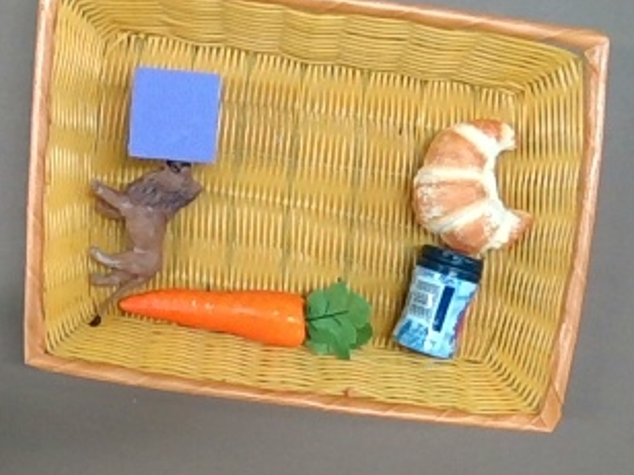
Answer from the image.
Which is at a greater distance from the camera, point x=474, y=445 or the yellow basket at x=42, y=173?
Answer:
point x=474, y=445
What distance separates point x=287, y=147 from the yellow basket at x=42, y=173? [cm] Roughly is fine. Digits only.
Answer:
18
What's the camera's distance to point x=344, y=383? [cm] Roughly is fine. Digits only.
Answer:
58
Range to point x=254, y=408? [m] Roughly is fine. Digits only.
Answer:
0.62
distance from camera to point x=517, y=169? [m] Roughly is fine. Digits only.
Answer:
0.61
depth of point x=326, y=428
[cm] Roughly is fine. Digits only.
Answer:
62
